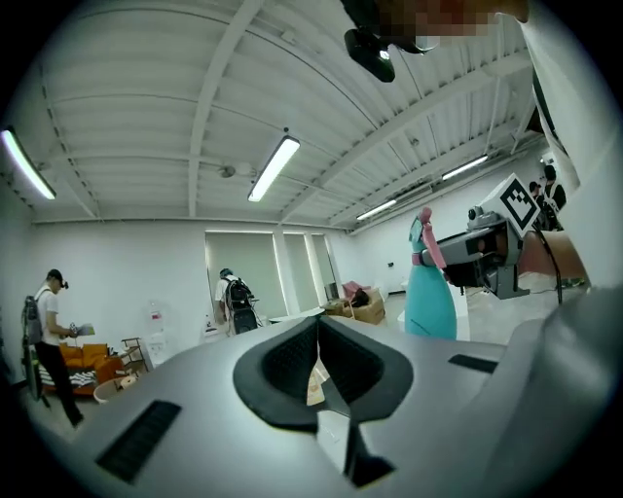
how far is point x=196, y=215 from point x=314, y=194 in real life 2.15 metres.
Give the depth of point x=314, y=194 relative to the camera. 2.51 metres.
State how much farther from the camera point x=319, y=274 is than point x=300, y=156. 2.08 metres.
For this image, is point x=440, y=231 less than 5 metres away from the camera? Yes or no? Yes.
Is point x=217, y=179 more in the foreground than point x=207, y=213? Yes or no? Yes.
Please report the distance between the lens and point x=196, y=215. 2.15 metres.
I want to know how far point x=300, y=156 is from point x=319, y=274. 2.91 metres.
